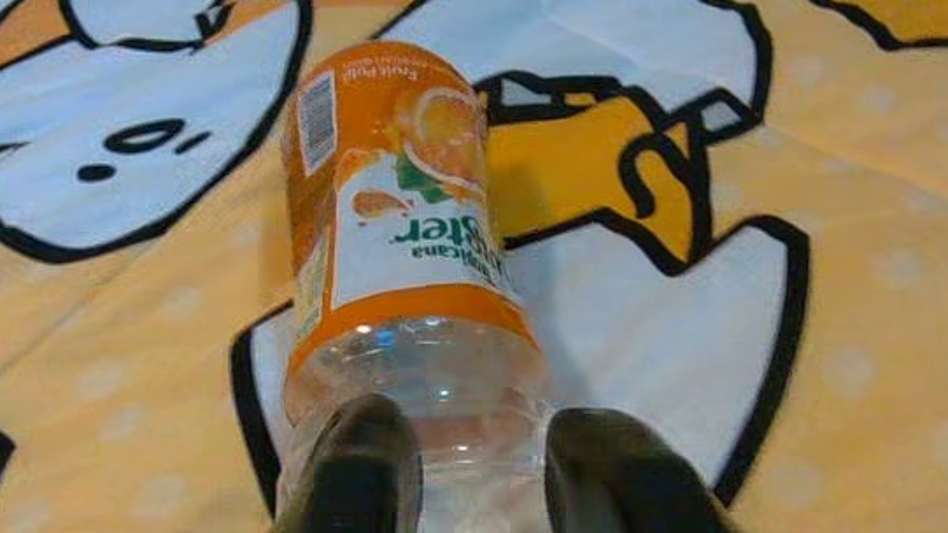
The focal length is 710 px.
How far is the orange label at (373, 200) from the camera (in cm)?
16.0
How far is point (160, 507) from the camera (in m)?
0.15
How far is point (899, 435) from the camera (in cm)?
13.4
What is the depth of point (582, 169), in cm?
19.7
